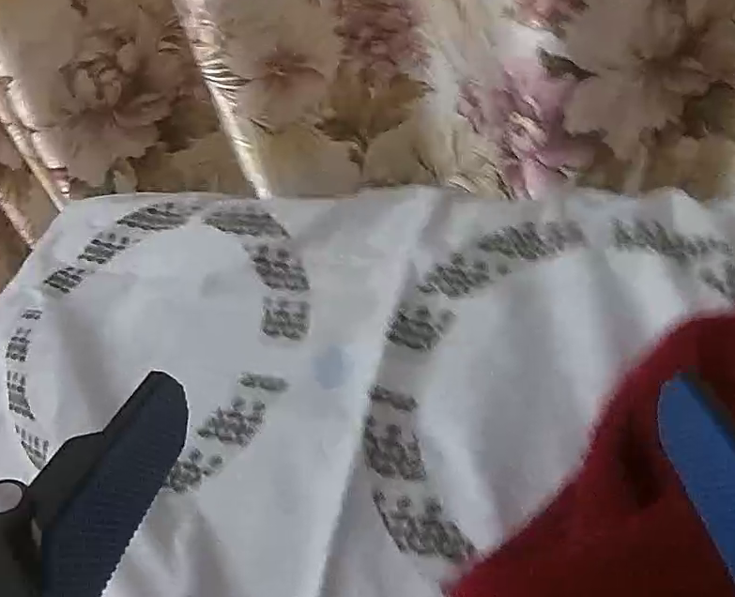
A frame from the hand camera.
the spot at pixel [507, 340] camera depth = 21 centimetres
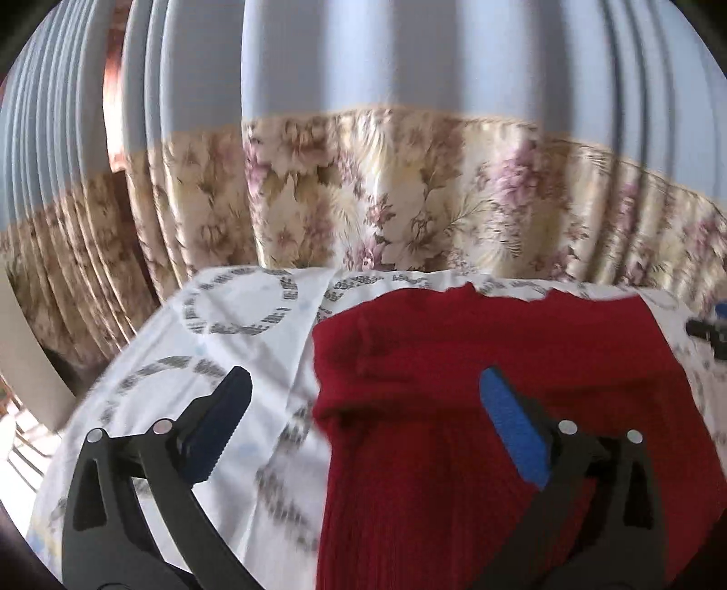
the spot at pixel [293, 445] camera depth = 18 centimetres
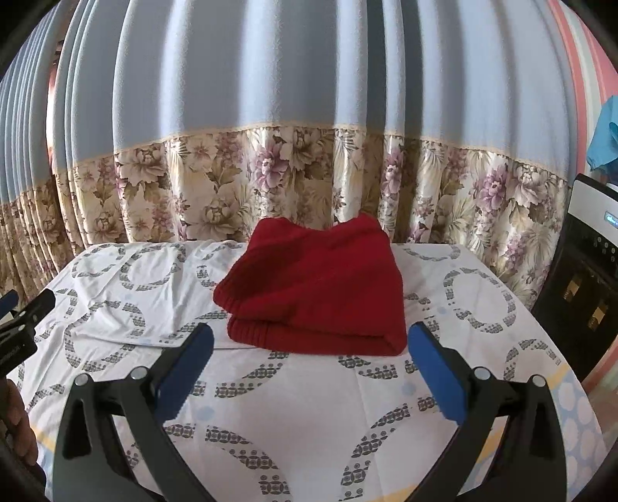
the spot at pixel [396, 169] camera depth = 51 centimetres
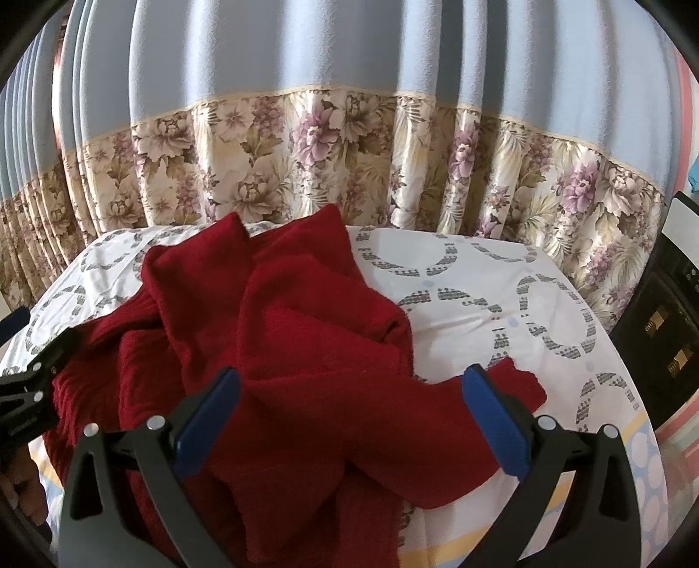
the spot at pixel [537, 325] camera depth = 29 centimetres
